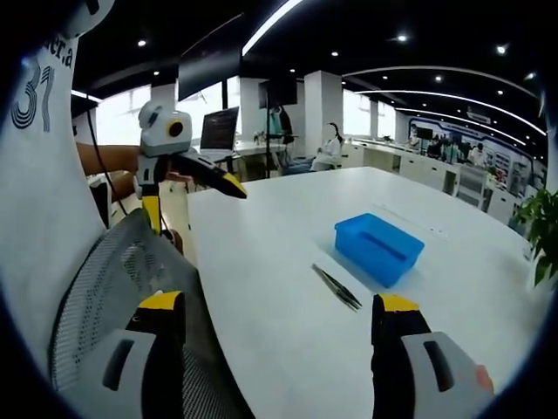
the tweezers at (337, 288) distance from pixel (383, 247) - 0.167 m
Euclidean distance pixel (418, 202) to pixel (221, 299) - 0.761 m
pixel (189, 294) distance from lens - 0.266 m
measured depth of the tweezers at (337, 288) - 0.277 m
pixel (362, 205) camera distance - 0.576 m
pixel (319, 298) observed depth - 0.260 m
